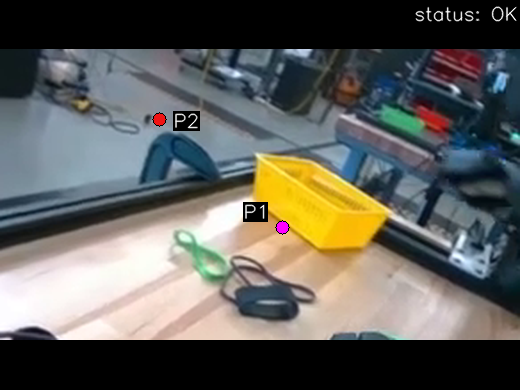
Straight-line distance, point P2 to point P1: 155.9 inches.
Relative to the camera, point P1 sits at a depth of 26.7 inches.
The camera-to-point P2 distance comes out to 177.8 inches.
